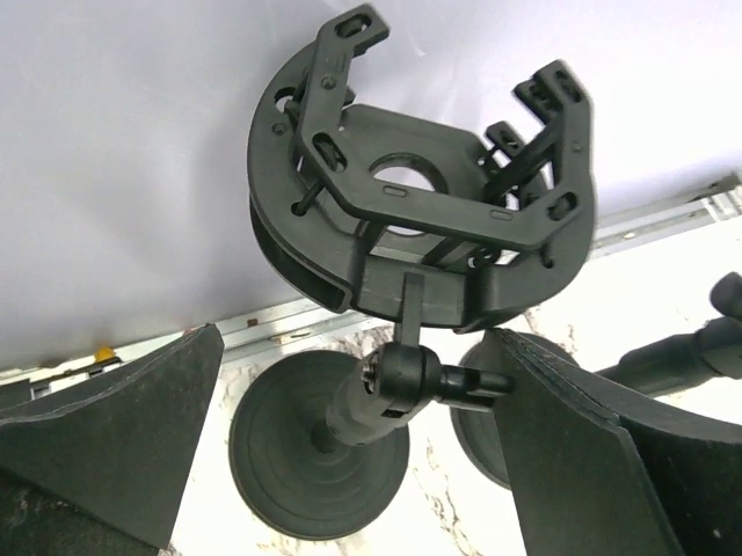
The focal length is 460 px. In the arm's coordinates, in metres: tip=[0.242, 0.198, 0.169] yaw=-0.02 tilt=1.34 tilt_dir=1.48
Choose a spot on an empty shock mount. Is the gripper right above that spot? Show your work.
Empty shock mount: pixel (417, 221)
Where the gripper would land: (354, 340)
Gap right in the picture ≈ 0.005 m
Gap up in the picture ≈ 0.015 m
Picture right, in the arm's axes = (cos(yaw), sin(yaw)) = (cos(-0.02), sin(-0.02)) = (1.000, -0.020)
Picture up, in the arm's axes = (-sin(yaw), cos(yaw)) = (0.020, 1.000)
Move = gap right · picture right + gap up · picture up = 0.005 · (1.000, -0.020) + 0.015 · (0.020, 1.000) = (0.005, 0.015) m
Goal = tip + move = (0.242, 0.198) + (0.005, 0.015) = (0.247, 0.213) m
Length of the move = √(0.005² + 0.015²) = 0.016 m
Lined up (within 0.02 m)? 0.016 < 0.02, so yes
